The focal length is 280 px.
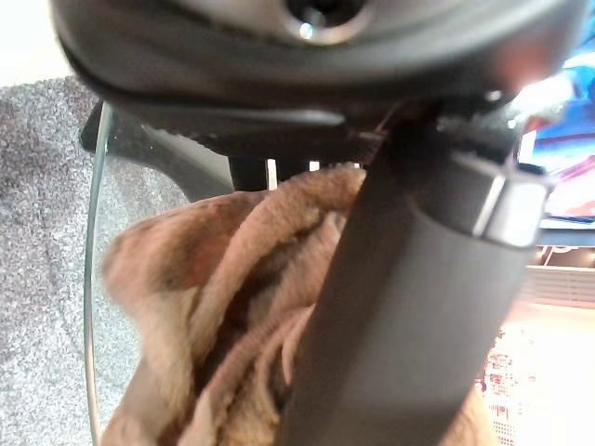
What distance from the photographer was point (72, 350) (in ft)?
1.651

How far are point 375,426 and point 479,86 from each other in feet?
0.253

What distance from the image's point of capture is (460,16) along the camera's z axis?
0.131 ft

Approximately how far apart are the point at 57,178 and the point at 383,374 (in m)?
0.629

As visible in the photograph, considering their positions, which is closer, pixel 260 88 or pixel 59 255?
pixel 260 88

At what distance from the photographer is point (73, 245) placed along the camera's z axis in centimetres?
50.5

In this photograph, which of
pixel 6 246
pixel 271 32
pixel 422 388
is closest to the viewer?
pixel 271 32

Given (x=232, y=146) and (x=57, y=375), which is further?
(x=57, y=375)

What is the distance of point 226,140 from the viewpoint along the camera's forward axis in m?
0.068

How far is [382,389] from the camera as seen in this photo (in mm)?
68

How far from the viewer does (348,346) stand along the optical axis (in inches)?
2.73

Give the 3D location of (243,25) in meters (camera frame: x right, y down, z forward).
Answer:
(-0.011, -0.031, 0.042)

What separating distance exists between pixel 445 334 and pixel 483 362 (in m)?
0.014

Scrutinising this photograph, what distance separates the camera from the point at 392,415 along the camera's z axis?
69mm

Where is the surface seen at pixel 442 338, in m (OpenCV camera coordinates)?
(0.028, 0.023, 0.063)

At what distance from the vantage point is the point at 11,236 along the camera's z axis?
436 millimetres

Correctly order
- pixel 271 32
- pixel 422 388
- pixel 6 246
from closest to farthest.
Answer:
pixel 271 32
pixel 422 388
pixel 6 246

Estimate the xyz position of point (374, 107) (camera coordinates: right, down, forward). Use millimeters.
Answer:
(11, -24, 52)

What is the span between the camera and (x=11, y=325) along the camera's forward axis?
435 mm

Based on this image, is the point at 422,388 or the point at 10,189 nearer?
the point at 422,388

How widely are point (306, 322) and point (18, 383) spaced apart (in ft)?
2.056

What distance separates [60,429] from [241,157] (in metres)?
0.686

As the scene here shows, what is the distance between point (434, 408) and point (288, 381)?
38 millimetres
